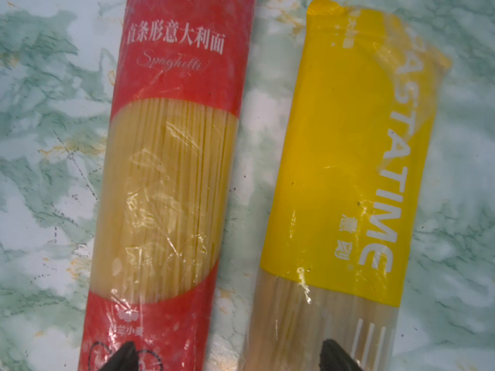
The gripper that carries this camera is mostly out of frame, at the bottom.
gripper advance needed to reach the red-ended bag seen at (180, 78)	10.0 cm
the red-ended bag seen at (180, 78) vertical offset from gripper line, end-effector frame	8.9 cm up
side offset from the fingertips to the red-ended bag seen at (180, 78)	2.6 cm to the left
